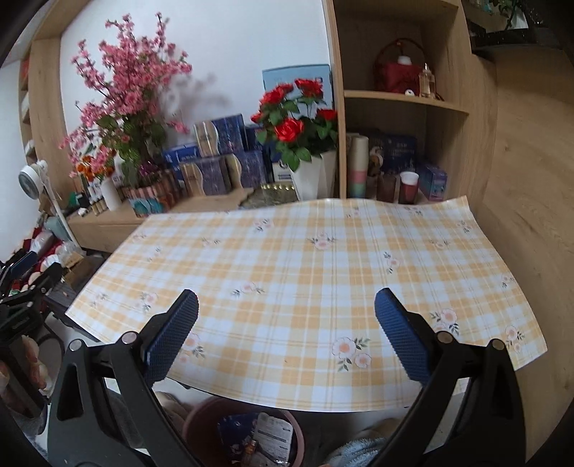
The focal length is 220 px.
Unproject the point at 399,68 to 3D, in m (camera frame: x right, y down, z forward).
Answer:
(0.398, -0.576, 0.551)

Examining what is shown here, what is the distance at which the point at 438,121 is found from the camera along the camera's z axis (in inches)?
24.93

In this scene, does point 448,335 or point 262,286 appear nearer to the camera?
point 448,335

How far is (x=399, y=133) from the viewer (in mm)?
807

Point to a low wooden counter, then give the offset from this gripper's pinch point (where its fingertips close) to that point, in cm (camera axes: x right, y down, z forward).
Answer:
[118,219], offset (-90.7, -9.4, 80.7)

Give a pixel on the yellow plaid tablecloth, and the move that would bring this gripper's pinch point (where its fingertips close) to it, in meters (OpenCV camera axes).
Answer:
(305,273), offset (0.037, 0.055, 0.333)

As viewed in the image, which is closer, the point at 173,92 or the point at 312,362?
the point at 312,362

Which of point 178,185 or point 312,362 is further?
point 178,185

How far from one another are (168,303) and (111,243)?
3.373 ft

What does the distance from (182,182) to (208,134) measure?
0.317 meters

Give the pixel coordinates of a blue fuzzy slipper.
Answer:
(362,449)

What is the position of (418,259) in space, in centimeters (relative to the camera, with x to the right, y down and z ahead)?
(30.7, 6.7, 44.8)

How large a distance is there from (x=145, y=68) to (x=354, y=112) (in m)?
0.948

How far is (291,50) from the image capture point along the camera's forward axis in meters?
0.718

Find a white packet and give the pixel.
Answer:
[274,433]

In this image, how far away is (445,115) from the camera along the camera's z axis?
1.867 feet

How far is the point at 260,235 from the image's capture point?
600mm

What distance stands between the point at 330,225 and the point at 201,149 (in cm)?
65.5

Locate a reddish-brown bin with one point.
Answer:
[201,428]

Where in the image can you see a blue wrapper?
(233, 433)

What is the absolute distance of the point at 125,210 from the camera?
1.011 m

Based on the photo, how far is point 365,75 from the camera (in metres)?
0.697

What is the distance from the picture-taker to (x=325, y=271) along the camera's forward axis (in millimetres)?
461
